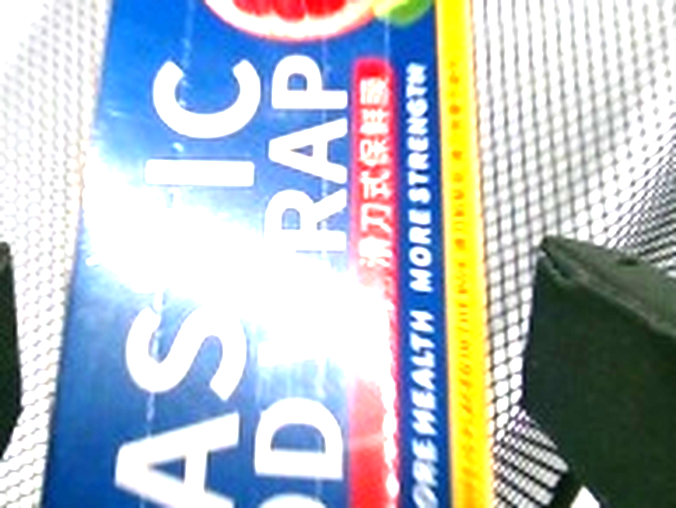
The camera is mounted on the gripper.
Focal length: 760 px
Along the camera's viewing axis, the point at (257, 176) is 9.7 cm out.
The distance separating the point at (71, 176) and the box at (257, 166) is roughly 12.2 cm.
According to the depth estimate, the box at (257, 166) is 9.8 cm from the camera.
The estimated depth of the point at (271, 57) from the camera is 10.3 cm.
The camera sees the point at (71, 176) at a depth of 20.2 cm.
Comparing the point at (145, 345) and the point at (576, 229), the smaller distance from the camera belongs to the point at (145, 345).
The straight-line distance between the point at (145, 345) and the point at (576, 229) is 14.0 cm.
